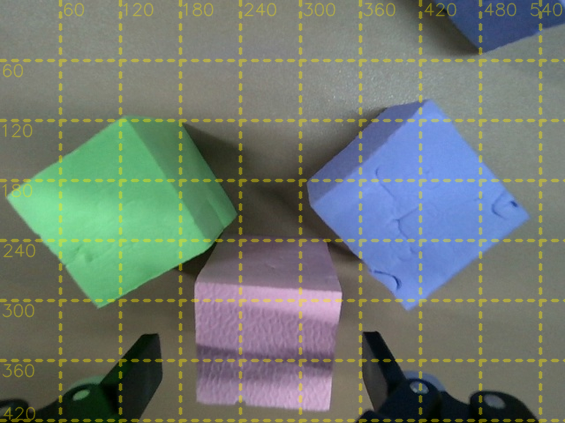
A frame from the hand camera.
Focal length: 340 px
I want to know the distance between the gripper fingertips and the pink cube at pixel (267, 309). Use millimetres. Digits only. 36
